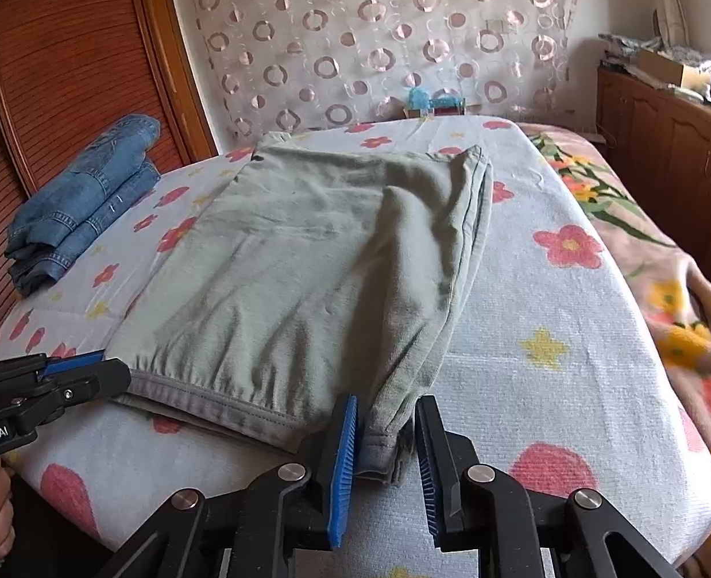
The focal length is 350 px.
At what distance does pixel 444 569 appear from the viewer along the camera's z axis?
0.082 metres

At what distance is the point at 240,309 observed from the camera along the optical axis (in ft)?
0.579

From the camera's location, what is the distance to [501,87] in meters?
1.600

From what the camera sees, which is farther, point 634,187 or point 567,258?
point 634,187

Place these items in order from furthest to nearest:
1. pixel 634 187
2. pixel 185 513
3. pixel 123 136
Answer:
pixel 634 187 > pixel 123 136 > pixel 185 513

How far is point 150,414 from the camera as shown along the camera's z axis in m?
0.149

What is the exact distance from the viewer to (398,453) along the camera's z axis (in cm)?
11.3

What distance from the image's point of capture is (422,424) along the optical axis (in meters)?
0.097

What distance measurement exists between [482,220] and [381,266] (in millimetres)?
66

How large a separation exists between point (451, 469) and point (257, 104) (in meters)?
2.305

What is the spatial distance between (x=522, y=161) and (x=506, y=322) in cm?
17.8

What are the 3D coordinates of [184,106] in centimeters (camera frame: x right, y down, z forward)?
(-103.7, -111.0, 181.5)

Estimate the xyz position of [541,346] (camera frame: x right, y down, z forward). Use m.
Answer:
(0.074, 0.022, 0.130)

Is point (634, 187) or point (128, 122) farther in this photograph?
point (634, 187)

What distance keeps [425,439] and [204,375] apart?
10.5 centimetres

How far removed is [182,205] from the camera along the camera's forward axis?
0.357m

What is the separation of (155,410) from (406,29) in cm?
202.4

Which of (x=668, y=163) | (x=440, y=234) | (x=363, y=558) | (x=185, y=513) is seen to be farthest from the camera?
(x=668, y=163)

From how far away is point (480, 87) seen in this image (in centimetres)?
164.2

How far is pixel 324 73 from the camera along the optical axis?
1782mm

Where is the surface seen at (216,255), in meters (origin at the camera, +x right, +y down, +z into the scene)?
(-0.091, -0.023, 0.226)

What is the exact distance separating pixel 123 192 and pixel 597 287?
1.716 ft

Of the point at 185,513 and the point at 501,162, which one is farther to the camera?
the point at 501,162
